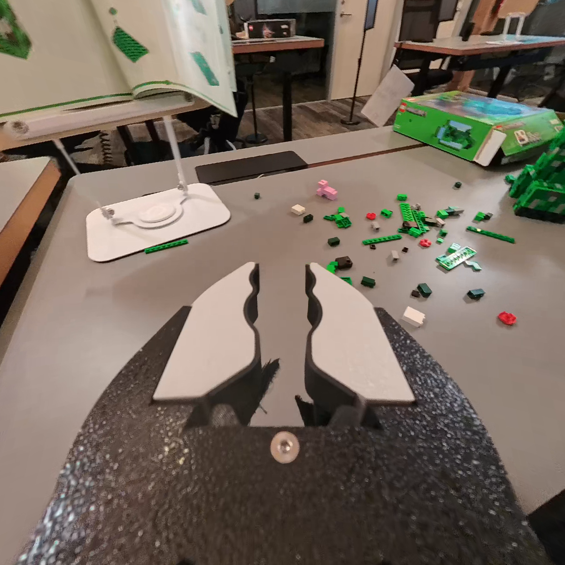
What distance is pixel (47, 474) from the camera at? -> Approximately 18.9 centimeters
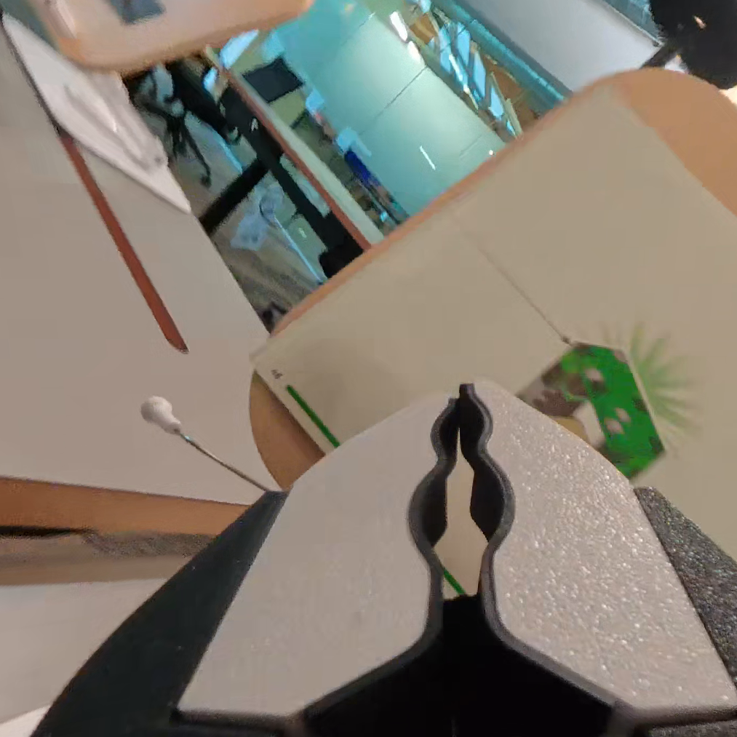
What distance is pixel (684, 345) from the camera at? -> Approximately 20.2 centimeters
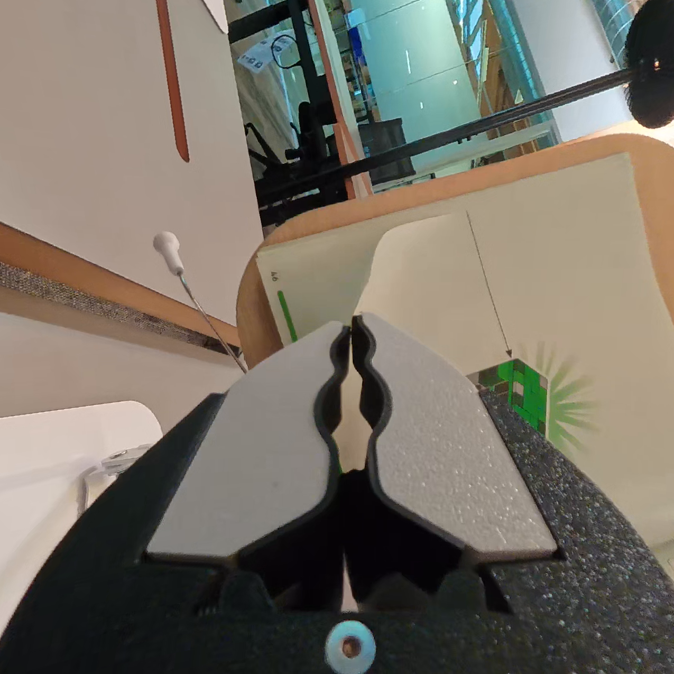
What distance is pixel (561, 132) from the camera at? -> Approximately 371.7 centimeters
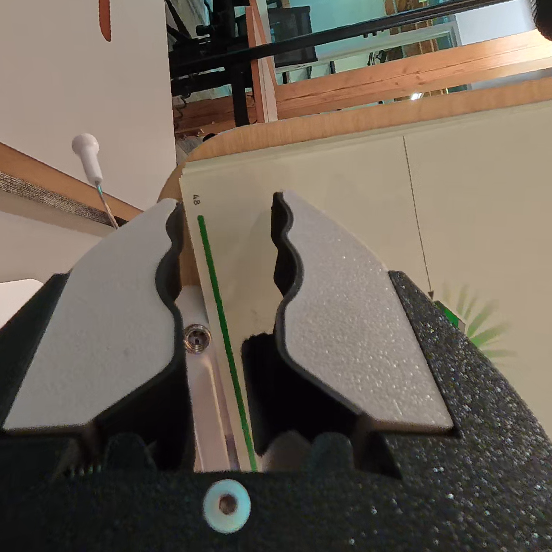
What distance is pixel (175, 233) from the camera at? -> Approximately 11.0 centimeters
